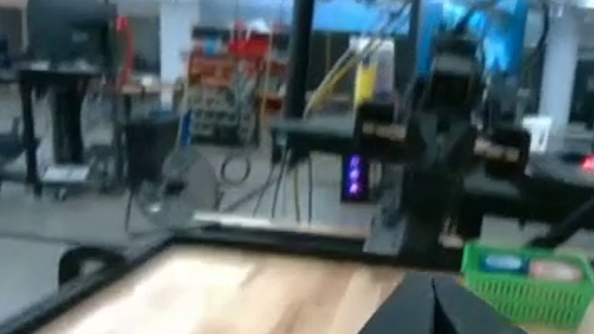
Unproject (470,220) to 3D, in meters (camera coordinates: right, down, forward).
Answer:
(0.267, 0.082, 0.803)

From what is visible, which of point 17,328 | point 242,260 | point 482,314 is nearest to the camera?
point 482,314

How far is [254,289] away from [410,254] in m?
0.21

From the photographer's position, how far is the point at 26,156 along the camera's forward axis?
3.81 metres

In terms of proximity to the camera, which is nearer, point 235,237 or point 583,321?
point 583,321

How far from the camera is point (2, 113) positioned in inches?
153.15

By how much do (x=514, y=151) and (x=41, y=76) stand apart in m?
3.50

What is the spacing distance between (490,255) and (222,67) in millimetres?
3553

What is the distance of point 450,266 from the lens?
65.0 cm

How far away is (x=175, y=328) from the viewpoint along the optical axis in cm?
52.3

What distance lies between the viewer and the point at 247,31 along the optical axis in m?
3.92

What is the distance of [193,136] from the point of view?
160.73 inches

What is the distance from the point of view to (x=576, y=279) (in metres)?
0.55

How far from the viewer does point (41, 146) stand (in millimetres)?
3827

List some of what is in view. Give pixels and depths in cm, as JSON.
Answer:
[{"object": "basket", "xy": [527, 282], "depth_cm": 52.3}]

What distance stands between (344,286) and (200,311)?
0.16 metres

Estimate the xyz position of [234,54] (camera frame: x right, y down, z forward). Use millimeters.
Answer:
(-417, -778, 3967)

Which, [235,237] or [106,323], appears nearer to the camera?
[106,323]
